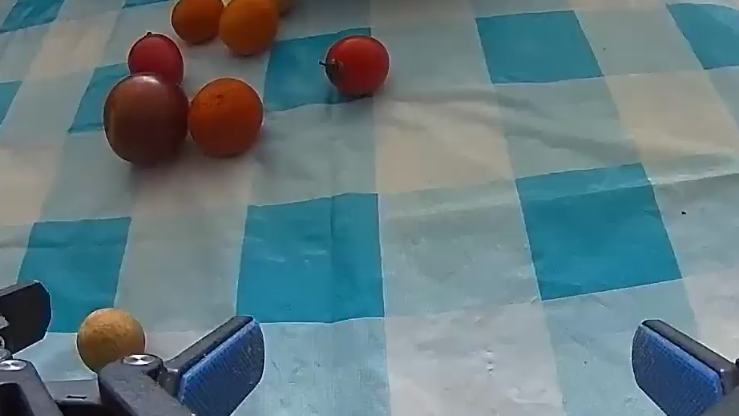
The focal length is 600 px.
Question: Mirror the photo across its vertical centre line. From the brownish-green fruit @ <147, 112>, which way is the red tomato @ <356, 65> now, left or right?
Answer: left

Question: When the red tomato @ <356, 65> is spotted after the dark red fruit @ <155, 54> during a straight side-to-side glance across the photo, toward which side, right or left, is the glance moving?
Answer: right

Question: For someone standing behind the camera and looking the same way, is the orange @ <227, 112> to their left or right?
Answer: left

